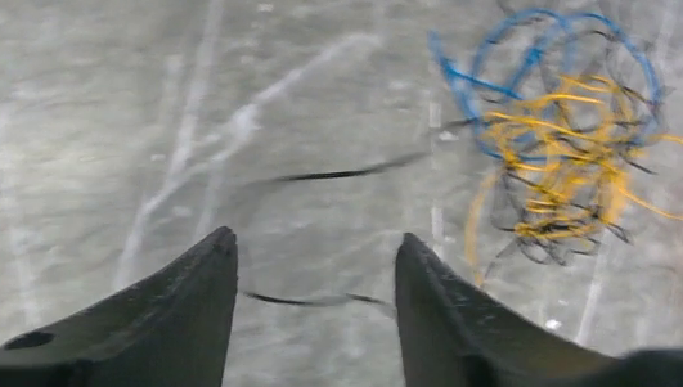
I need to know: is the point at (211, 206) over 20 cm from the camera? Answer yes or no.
yes
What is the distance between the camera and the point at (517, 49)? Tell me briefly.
Roughly 34.6 cm.
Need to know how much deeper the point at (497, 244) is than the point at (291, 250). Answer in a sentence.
The gap is 4.7 cm.
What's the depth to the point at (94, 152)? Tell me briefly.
About 26.1 cm from the camera.
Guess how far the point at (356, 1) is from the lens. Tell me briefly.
Roughly 30.6 cm.
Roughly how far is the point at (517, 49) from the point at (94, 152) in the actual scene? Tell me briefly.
Best guess: 25.3 cm.
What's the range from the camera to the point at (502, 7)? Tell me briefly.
Estimated at 34.1 cm.
